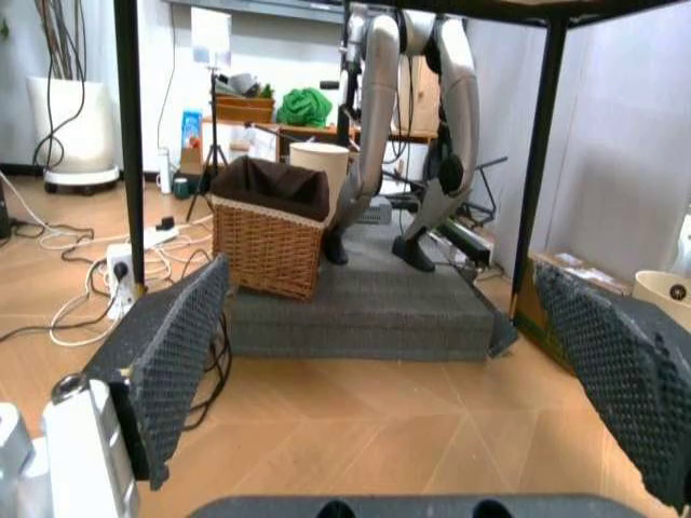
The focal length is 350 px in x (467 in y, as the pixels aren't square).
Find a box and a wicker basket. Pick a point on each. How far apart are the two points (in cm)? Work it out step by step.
Box: pixel (531, 318), depth ≈ 117.4 cm
Wicker basket: pixel (272, 245), depth ≈ 97.3 cm
Gap across the image ≈ 85.0 cm
Depth gap = 117.4 - 97.3 = 20.1 cm
Distance = √(gap across the image² + depth gap²) = √(85.0² + 20.1²) = 87.3 cm
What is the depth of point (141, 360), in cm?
7.4
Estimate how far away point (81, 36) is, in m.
2.123
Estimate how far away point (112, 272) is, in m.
1.063
